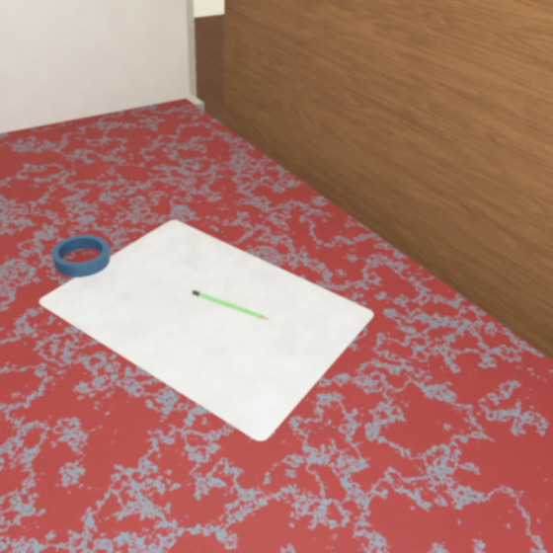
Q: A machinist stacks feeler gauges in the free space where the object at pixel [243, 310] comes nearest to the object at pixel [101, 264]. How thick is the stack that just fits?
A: ~17.4 cm
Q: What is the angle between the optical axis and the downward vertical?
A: ~52 deg
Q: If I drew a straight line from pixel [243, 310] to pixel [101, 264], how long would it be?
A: ~27.4 cm
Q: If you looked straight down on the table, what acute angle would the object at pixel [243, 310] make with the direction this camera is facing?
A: ~68 deg
